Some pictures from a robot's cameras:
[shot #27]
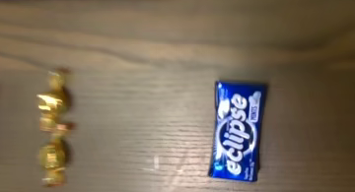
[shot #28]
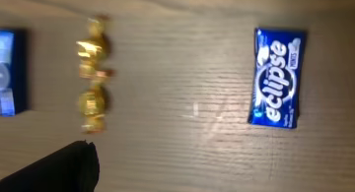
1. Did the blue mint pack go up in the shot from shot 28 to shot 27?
No
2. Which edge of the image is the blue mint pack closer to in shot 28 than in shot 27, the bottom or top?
Top
